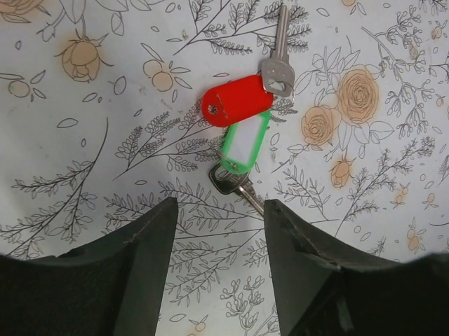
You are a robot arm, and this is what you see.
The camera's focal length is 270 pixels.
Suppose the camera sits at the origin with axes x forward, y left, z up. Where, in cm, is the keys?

15.0, -0.7, 3.9

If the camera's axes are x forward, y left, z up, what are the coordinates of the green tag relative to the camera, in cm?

16.0, -1.1, 1.6

